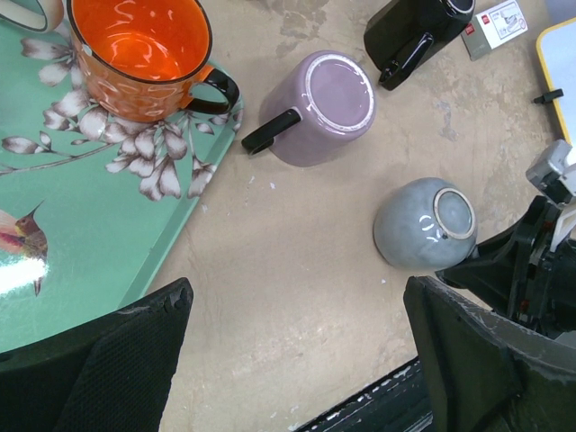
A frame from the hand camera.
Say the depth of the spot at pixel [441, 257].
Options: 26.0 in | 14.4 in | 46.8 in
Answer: 14.4 in
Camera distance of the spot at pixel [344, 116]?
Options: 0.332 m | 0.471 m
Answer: 0.332 m
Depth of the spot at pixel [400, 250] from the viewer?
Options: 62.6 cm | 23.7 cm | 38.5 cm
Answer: 38.5 cm
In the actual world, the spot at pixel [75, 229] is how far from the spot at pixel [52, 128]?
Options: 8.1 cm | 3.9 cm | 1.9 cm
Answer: 8.1 cm
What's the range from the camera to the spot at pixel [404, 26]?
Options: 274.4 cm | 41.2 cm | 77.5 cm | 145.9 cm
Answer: 41.2 cm
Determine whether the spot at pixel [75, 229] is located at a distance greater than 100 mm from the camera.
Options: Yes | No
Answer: Yes
